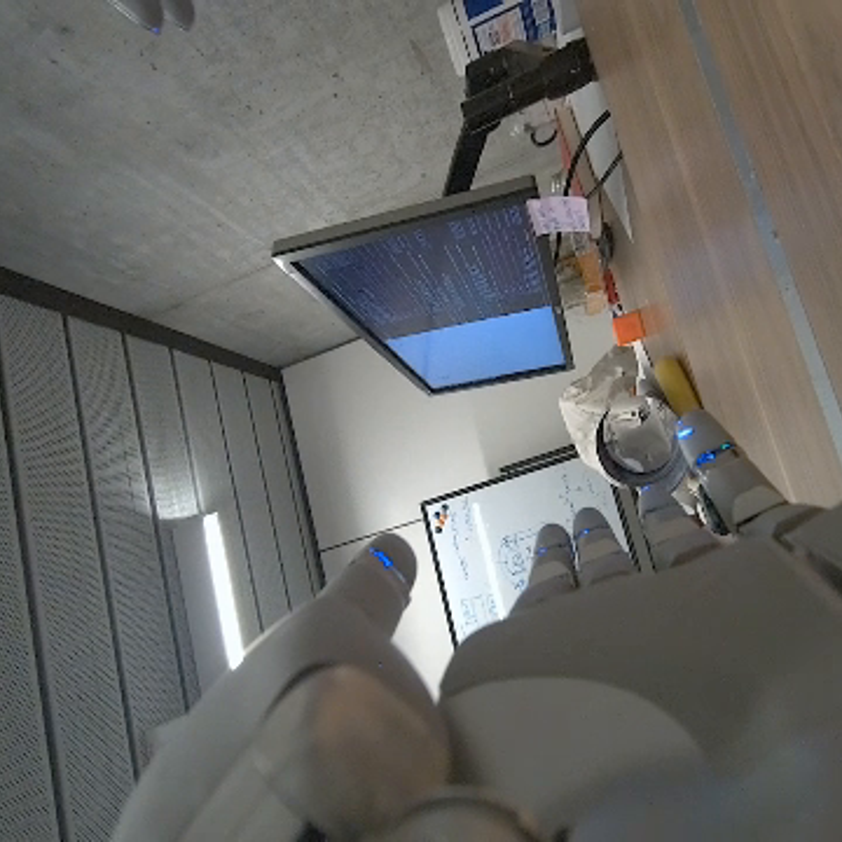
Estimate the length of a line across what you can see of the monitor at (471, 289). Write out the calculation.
Actual size ≈ 36.5 cm
Opposite edges: (342, 317), (552, 272)
Size in the image = sqrt((552 - 342)^2 + (317 - 272)^2) = 215 px
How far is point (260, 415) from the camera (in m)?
2.417
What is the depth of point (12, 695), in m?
1.206
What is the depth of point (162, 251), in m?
1.590
